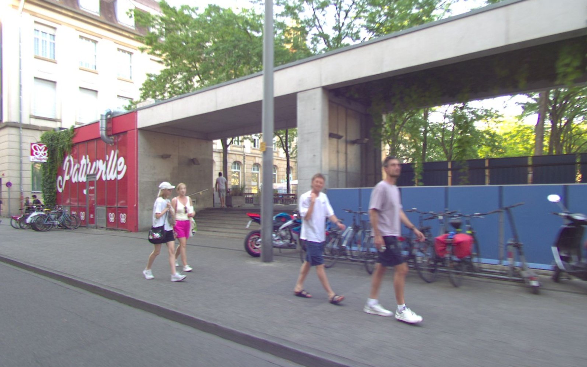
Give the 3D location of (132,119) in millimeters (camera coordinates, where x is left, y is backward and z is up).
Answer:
(6775, -15467, 2609)

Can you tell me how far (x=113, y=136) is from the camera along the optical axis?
16.6 m

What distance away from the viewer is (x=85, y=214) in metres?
18.2

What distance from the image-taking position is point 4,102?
2917 centimetres

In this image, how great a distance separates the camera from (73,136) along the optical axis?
19.0 m

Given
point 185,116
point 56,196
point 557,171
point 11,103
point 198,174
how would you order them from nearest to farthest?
point 557,171 < point 185,116 < point 198,174 < point 56,196 < point 11,103

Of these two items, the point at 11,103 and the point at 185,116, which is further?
the point at 11,103

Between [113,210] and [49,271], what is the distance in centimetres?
939

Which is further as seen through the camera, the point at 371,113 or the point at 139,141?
the point at 139,141

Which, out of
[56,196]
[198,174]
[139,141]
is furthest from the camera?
[56,196]

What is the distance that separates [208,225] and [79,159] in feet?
29.7

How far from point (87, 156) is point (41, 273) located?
475 inches

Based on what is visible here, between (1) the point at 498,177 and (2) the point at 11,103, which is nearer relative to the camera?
(1) the point at 498,177

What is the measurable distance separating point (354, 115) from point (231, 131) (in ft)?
22.7

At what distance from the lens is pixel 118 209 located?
637 inches

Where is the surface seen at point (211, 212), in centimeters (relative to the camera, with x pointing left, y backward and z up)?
(378, -1697, -131)

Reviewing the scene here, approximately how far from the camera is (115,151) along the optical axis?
649 inches

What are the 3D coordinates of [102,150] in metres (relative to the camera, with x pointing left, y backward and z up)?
(8.91, -17.16, 1.47)

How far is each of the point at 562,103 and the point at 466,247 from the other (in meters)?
18.6

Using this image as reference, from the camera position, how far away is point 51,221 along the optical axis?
1713cm

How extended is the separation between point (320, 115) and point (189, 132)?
31.1 feet

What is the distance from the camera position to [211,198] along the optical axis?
18.1 metres

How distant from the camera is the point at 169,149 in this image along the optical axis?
16.4m
